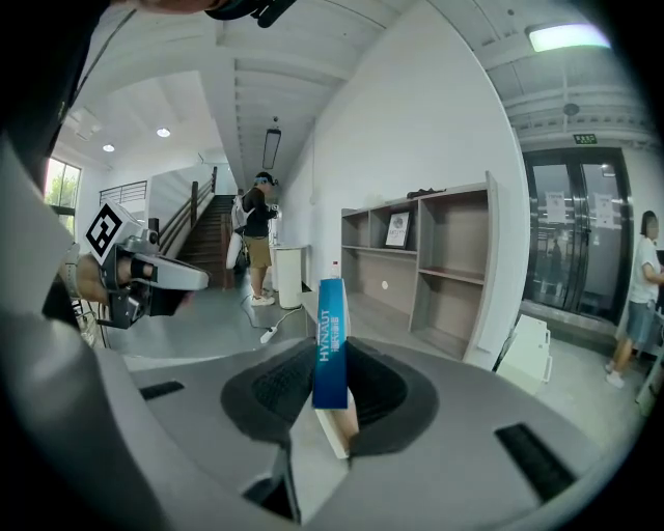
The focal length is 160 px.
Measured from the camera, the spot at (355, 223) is 3.6 feet away.
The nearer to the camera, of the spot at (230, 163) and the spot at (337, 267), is the spot at (337, 267).
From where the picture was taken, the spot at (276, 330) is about 4.2 feet away.
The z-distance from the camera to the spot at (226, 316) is 4.8 feet.
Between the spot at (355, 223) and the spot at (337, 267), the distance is 1.1 feet.
